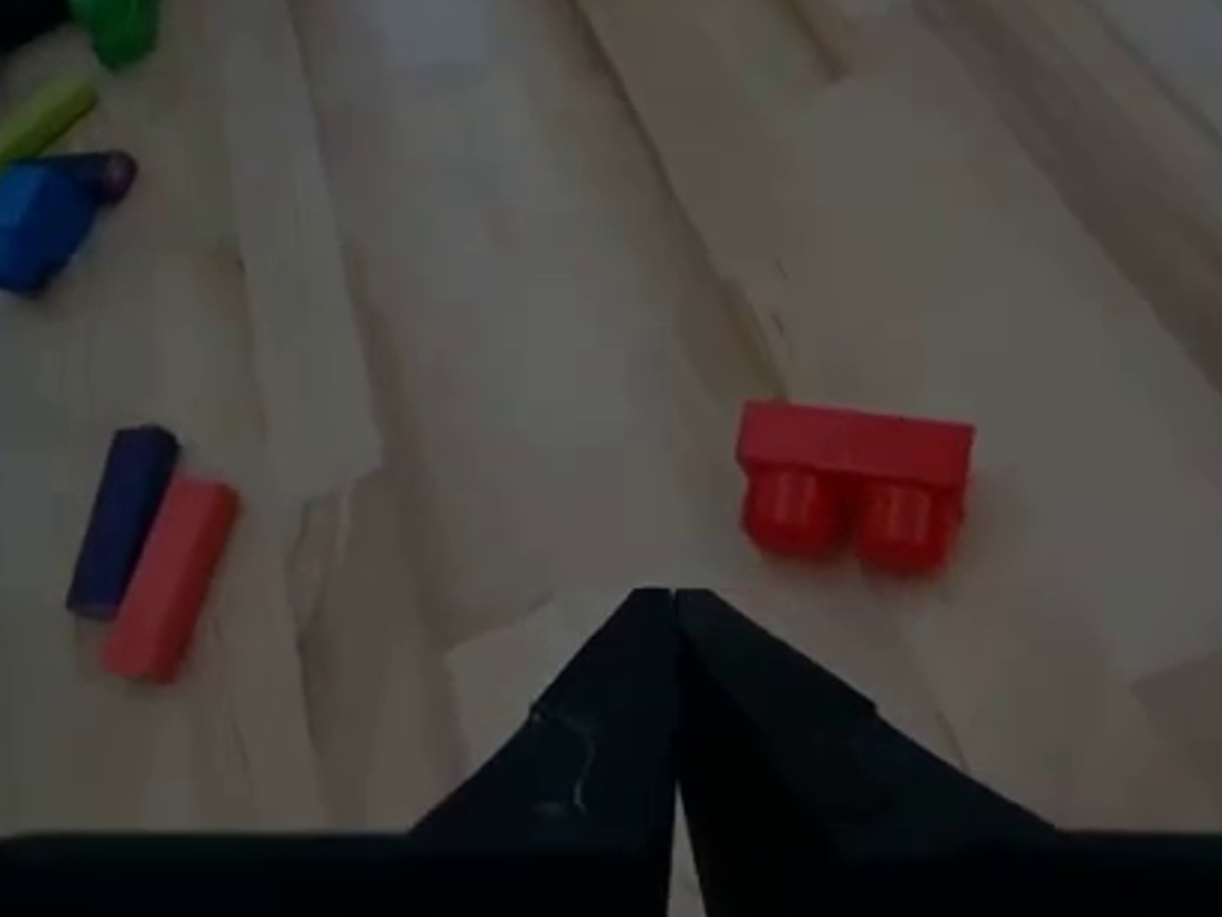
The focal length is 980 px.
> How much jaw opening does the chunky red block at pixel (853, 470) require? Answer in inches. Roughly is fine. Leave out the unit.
2
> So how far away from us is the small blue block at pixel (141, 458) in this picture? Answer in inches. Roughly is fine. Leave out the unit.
15
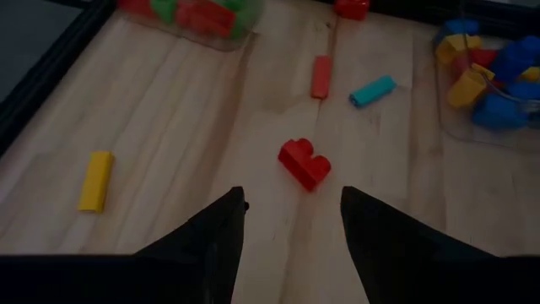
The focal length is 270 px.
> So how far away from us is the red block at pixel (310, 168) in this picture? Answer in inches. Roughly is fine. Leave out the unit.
13
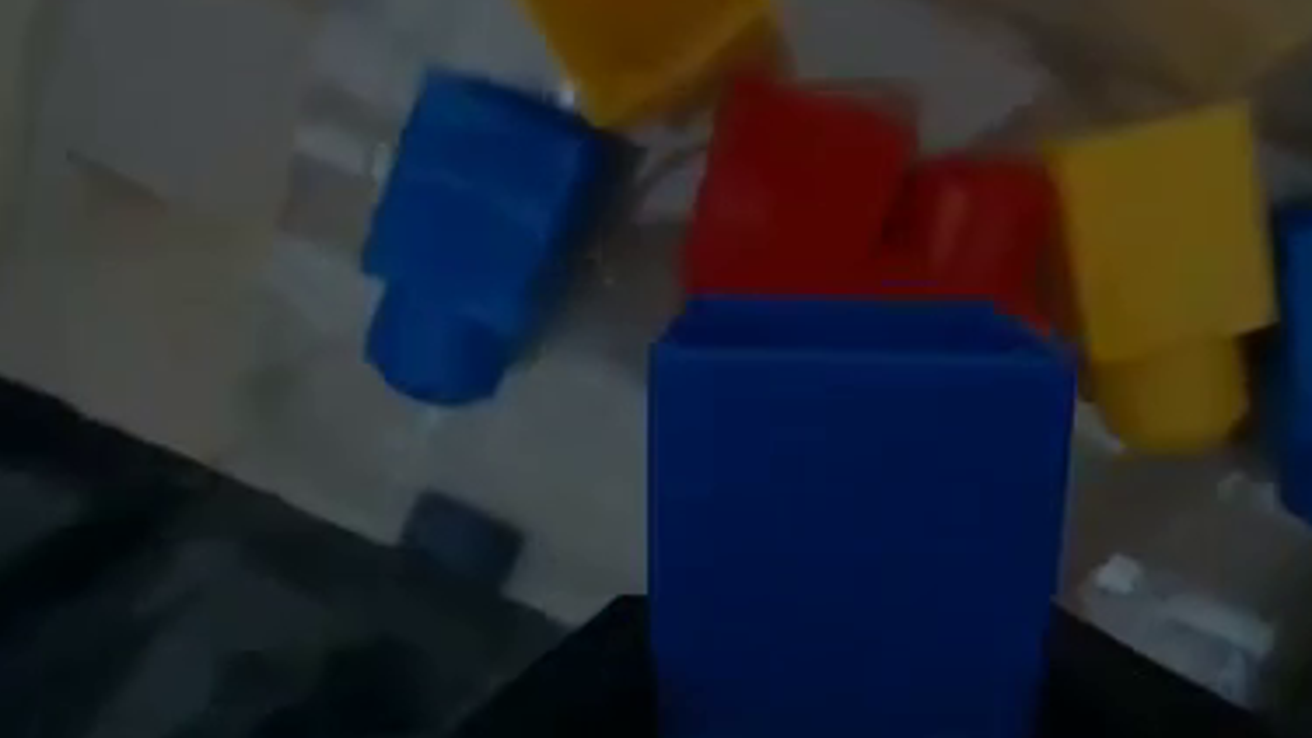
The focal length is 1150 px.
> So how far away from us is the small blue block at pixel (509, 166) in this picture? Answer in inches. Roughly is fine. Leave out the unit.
8
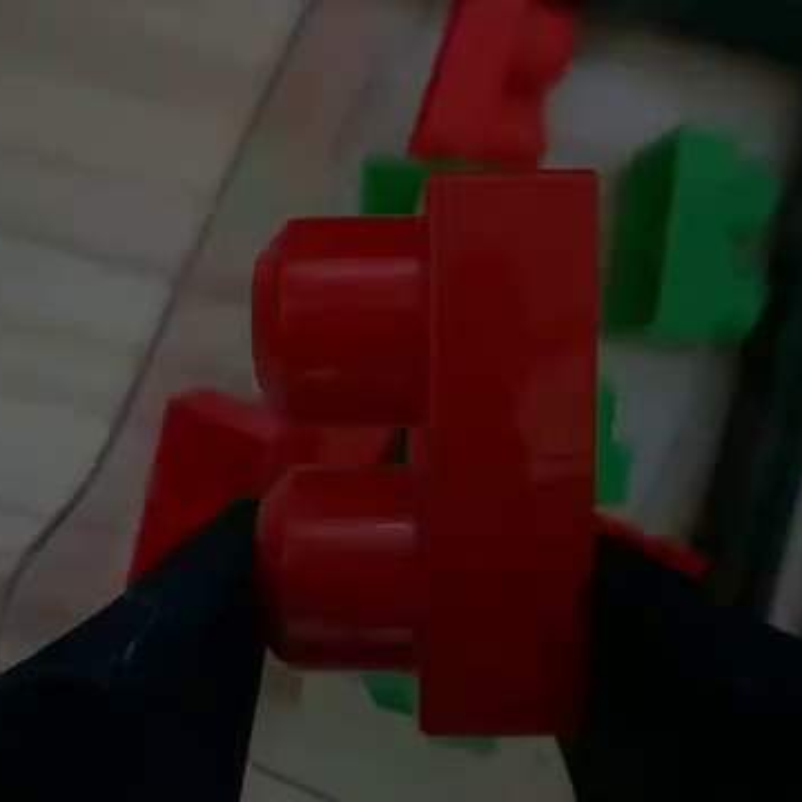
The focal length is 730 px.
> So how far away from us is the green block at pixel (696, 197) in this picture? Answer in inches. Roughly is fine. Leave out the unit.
9
